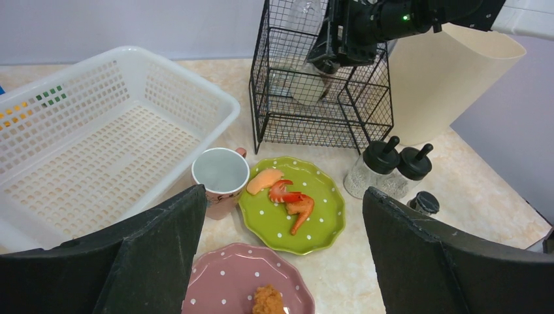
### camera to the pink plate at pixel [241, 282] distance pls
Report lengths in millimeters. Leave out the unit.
402

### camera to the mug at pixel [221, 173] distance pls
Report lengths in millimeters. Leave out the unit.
454

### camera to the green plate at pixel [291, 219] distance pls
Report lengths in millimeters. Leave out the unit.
487

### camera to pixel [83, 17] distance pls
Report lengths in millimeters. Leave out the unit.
576

